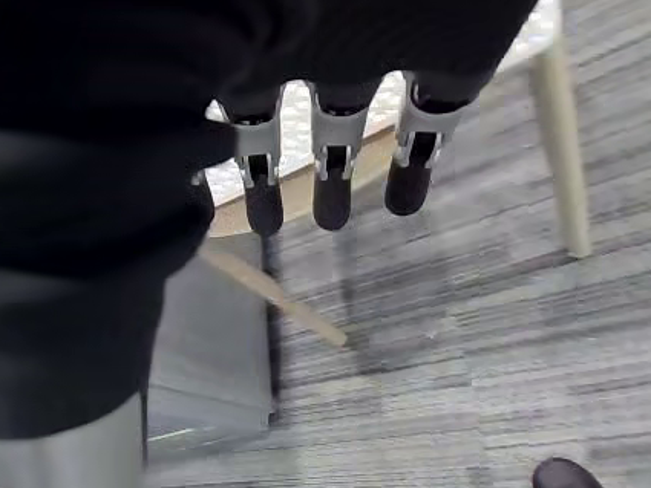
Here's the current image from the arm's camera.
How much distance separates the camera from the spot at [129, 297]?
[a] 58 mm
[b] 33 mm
[a] 58 mm
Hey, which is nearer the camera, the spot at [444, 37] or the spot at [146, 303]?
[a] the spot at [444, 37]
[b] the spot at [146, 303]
[b] the spot at [146, 303]
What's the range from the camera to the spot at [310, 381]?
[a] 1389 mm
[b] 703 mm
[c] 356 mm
[b] 703 mm
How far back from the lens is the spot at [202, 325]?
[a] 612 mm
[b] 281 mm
[a] 612 mm
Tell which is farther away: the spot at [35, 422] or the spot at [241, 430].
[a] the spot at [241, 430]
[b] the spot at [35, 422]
[a] the spot at [241, 430]
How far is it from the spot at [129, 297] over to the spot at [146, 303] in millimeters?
3 mm
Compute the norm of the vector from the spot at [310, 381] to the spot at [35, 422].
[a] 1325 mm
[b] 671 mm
[b] 671 mm
